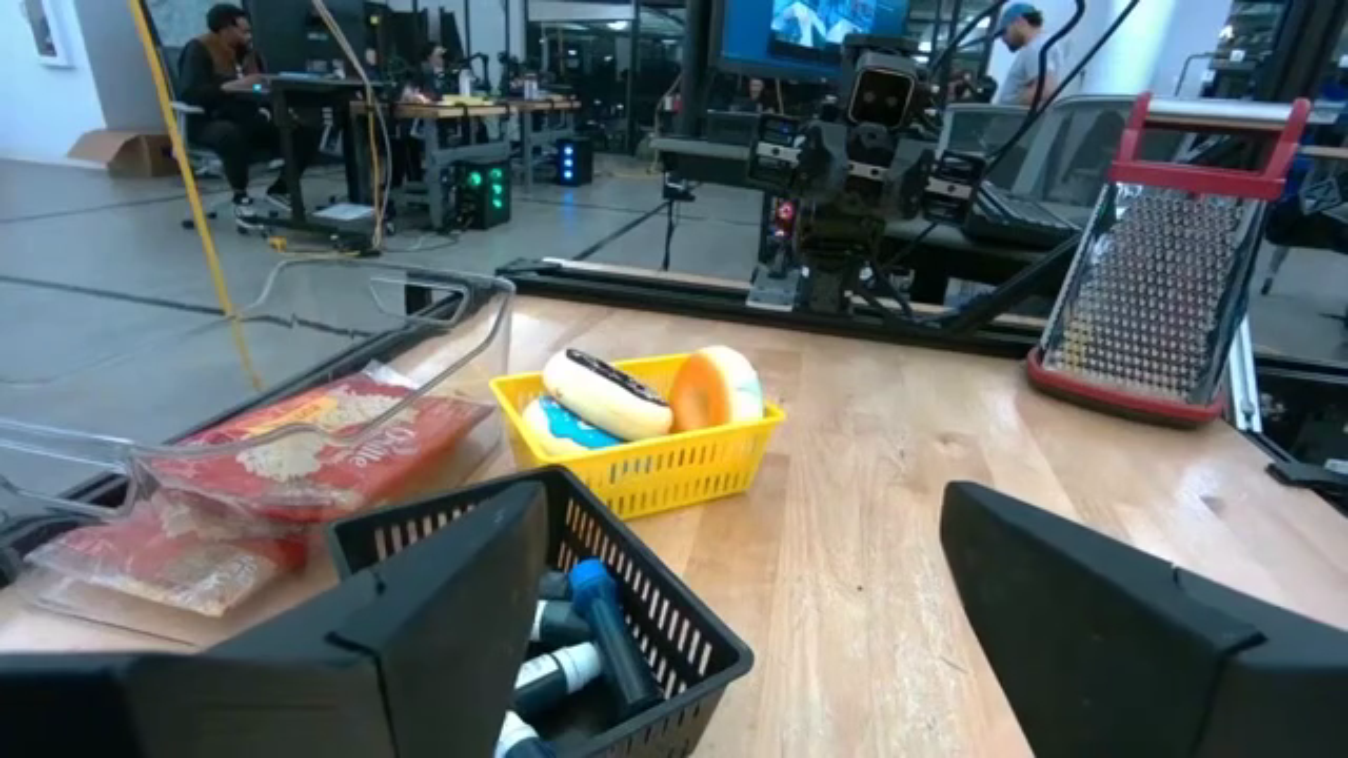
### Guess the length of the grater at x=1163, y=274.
251mm or so.

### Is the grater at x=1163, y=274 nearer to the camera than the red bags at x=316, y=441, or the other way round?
Should be the red bags.

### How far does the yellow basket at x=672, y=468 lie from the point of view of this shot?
The depth is 384mm.

